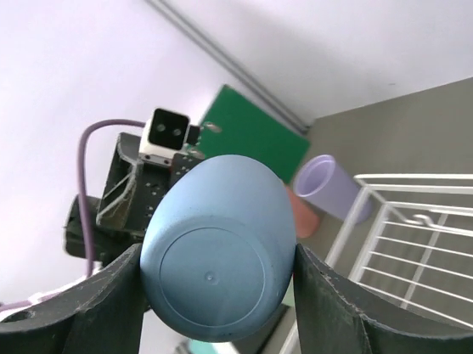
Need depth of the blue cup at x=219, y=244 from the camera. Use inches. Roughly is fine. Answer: Around 4 inches.
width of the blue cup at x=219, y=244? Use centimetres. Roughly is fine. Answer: Around 5 centimetres.
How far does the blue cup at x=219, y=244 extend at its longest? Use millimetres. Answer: Around 76 millimetres.
